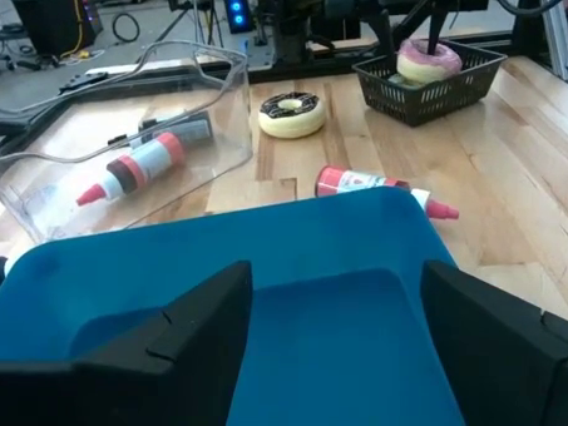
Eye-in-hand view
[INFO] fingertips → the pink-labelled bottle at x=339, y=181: 242 millimetres
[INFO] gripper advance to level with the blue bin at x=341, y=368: 99 millimetres
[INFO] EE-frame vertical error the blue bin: down 121 millimetres
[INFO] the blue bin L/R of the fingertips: right
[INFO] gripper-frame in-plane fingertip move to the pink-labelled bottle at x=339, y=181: right 21 millimetres, down 45 millimetres
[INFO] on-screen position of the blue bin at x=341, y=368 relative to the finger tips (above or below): below
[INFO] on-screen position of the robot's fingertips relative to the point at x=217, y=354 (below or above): above
